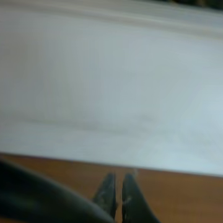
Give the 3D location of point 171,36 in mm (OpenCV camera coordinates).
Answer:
(100, -126, 330)

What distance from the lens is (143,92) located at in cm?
40.2

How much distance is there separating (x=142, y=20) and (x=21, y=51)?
21.7cm

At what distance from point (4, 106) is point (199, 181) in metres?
0.51

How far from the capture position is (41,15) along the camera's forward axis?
1.066ft

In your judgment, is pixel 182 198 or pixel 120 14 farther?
pixel 182 198

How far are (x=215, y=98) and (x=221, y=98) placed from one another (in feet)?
0.04

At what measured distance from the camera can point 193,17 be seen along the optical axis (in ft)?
1.03

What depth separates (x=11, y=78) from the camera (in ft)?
1.31

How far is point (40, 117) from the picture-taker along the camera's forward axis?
0.46 meters

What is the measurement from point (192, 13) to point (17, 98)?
1.216 ft

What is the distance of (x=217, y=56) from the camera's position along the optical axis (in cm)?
34.5

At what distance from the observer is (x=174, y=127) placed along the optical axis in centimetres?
45.8

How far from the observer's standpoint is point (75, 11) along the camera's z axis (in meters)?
0.32

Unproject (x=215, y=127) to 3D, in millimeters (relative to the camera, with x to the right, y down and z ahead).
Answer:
(242, 38, 450)

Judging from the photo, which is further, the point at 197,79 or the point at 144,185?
the point at 144,185

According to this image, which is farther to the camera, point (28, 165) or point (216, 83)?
point (28, 165)
